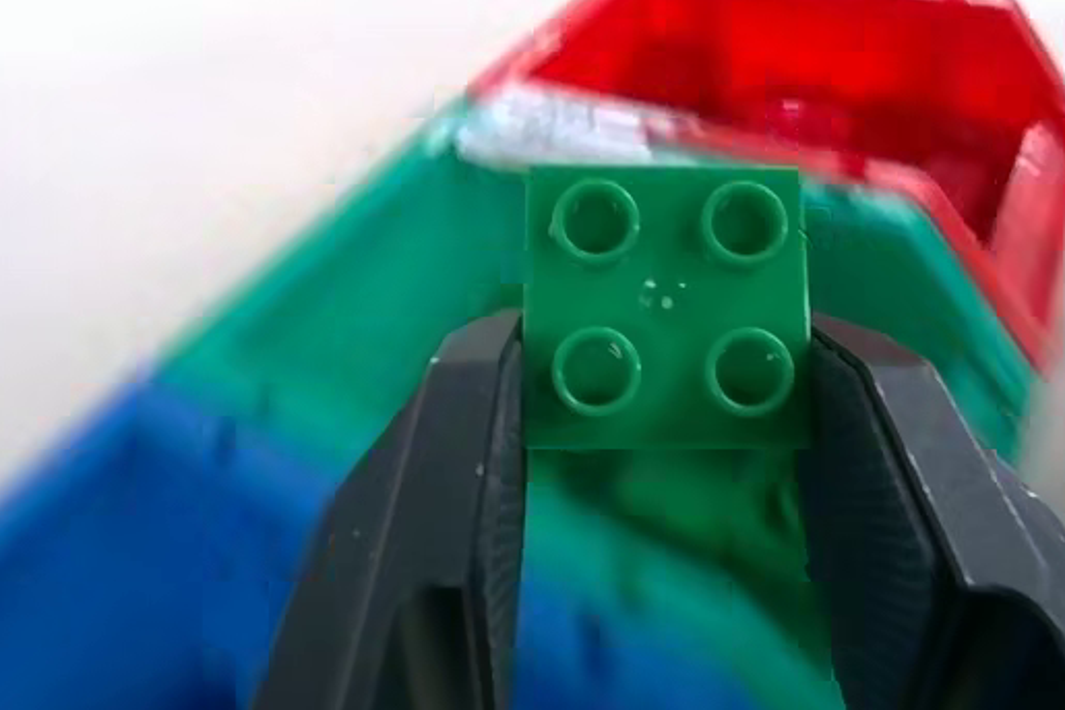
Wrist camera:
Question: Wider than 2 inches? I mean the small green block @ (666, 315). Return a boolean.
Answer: False

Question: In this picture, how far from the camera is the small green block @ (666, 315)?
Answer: Somewhere near 0.087 meters.

